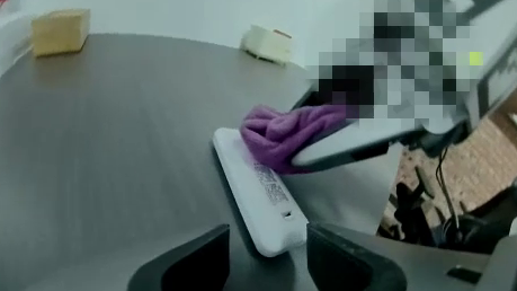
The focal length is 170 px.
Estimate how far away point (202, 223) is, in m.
0.109
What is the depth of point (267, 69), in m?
0.572
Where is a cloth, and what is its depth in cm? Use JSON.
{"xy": [286, 132], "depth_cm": 12.7}
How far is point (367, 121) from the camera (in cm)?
9.9
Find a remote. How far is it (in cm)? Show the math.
Location: (257, 190)
Edge pixels: (234, 200), (279, 177)
Size in pixels = √((279 - 234)² + (200 - 177)²) = 51 px
Actual size ≈ 4.1 cm
Depth = focal length × actual size / size in pixels = 170 × 4.1 / 51 = 13.7 cm
